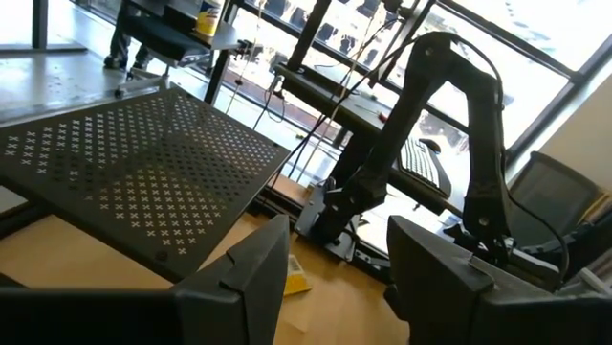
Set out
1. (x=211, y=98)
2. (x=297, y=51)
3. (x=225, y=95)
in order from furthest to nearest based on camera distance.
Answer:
1. (x=225, y=95)
2. (x=211, y=98)
3. (x=297, y=51)

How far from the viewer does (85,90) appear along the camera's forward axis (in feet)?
7.272

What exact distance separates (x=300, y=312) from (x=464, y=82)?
1.347 feet

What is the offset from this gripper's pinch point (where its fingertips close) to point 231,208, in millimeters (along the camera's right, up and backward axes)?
(-97, -18, -240)

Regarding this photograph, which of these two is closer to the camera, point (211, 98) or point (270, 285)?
point (270, 285)

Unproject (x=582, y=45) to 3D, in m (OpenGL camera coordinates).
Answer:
(2.374, 1.125, -2.656)

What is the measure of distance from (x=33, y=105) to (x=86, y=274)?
208.3 centimetres

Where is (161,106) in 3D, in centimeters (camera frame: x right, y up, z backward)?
(-21.9, 10.2, -45.7)

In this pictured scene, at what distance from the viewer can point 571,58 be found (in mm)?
2716

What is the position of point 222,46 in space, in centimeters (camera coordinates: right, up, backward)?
(-49.2, 73.3, -175.3)

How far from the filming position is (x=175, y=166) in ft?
1.197

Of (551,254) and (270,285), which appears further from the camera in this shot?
(551,254)

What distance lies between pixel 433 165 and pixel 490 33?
2384 millimetres

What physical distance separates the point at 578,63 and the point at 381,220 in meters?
3.106

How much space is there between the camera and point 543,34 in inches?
106.80

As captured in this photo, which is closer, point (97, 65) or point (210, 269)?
point (210, 269)

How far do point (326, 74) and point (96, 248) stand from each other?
967 millimetres

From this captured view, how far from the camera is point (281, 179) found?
2.443 ft

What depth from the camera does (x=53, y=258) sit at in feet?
1.202

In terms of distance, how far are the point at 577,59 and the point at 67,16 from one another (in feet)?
15.119

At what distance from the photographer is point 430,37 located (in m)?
0.441

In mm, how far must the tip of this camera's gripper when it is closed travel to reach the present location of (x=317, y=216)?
554

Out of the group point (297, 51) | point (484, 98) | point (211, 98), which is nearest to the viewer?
point (484, 98)

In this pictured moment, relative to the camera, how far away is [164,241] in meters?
0.273

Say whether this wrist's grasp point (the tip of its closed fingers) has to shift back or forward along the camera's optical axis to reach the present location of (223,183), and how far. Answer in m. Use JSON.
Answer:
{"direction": "forward", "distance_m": 0.269}

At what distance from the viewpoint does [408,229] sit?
9.1cm

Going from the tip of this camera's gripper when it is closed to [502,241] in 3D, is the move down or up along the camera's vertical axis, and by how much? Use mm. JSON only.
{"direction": "down", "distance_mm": 72}
